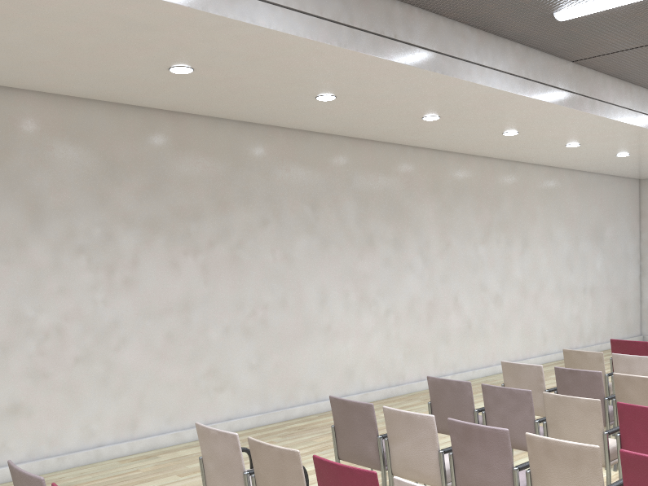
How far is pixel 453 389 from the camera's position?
618cm

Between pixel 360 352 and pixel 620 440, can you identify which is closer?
pixel 620 440

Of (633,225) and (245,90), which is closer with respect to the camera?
(245,90)

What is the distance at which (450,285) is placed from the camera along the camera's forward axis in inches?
435

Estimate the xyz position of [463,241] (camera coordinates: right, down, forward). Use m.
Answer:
(2.15, -0.02, 11.31)

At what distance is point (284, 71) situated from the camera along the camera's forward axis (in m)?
6.04

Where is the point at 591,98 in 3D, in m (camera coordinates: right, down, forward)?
(2.97, -1.60, 8.27)

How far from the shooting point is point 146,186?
734cm

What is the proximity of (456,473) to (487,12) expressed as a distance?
381cm

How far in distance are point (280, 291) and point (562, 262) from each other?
6926 millimetres

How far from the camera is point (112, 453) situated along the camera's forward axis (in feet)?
22.7

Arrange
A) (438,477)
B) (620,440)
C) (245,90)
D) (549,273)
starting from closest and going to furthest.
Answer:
1. (438,477)
2. (620,440)
3. (245,90)
4. (549,273)

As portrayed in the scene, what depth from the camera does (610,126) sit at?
30.0ft

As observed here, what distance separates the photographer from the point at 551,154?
38.0 feet

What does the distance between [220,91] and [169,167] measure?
123 centimetres

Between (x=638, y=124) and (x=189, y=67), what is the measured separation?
598 cm

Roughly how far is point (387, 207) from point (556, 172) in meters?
4.82

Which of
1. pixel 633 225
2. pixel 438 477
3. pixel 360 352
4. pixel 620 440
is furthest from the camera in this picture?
pixel 633 225

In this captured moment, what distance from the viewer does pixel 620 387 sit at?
254 inches

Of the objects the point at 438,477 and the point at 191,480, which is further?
the point at 191,480

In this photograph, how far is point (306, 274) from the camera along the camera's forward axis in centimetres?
892

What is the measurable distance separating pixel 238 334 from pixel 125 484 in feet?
7.86

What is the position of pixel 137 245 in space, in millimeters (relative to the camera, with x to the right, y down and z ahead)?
(-1893, 24, 7249)
